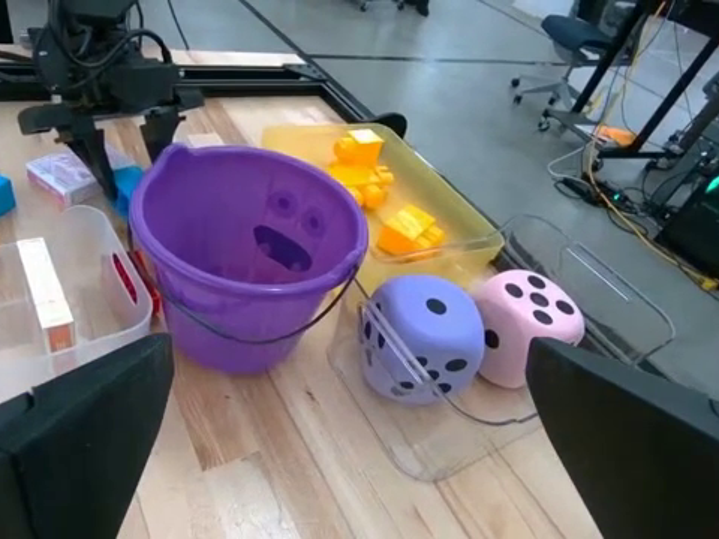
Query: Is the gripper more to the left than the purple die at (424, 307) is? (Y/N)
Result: Y.
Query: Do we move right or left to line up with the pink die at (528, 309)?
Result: Right.
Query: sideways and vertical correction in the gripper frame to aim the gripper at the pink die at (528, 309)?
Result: Right 17.6 centimetres / down 11.9 centimetres.
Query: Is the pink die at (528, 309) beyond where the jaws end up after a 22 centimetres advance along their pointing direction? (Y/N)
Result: Y.
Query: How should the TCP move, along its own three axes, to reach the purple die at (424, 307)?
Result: Right 8.1 centimetres / down 10.5 centimetres / forward 25.3 centimetres.
